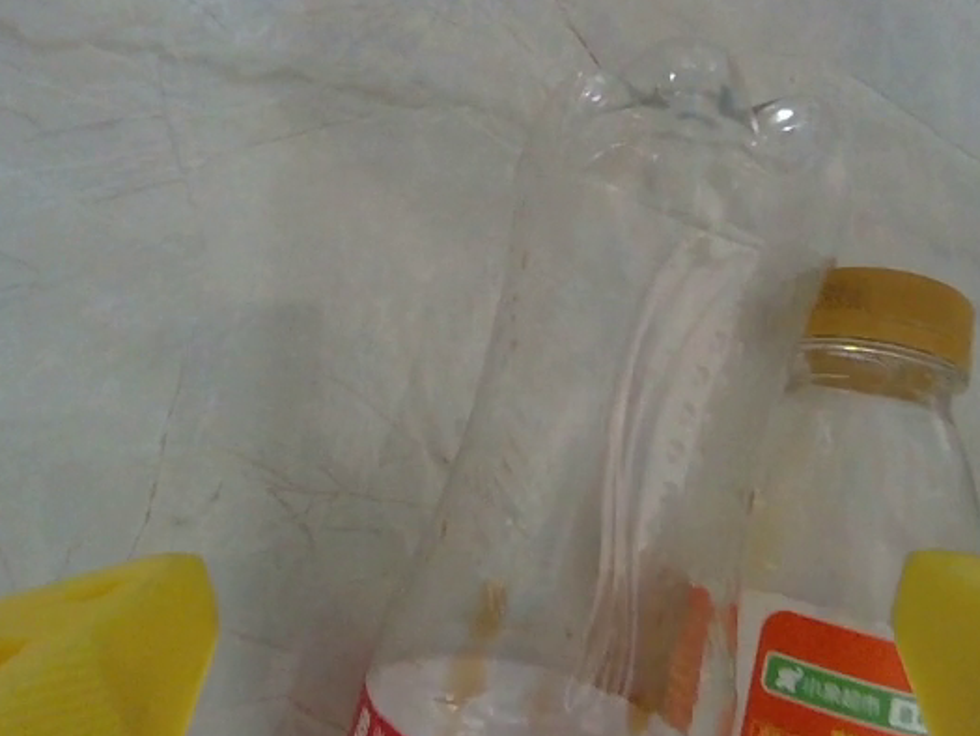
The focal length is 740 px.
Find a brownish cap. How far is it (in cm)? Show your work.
Location: (908, 311)
Endpoints: (820, 295), (972, 331)
Apparent span = √((972 − 820)² + (331 − 295)²) = 156 px
True span ≈ 3.4 cm
Distance from the camera = focal length × true span / apparent span = 740 × 3.4 / 156 = 16.1 cm
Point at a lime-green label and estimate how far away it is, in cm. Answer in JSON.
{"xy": [863, 703], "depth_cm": 12.4}
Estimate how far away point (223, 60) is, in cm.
14.2
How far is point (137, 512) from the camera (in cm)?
13.3
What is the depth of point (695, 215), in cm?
18.1
